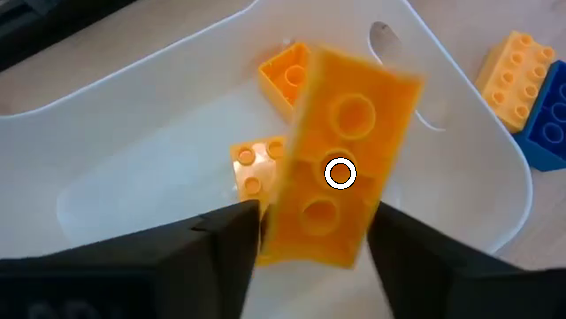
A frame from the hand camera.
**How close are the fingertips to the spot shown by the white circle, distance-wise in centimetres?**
Around 2.9 centimeters.

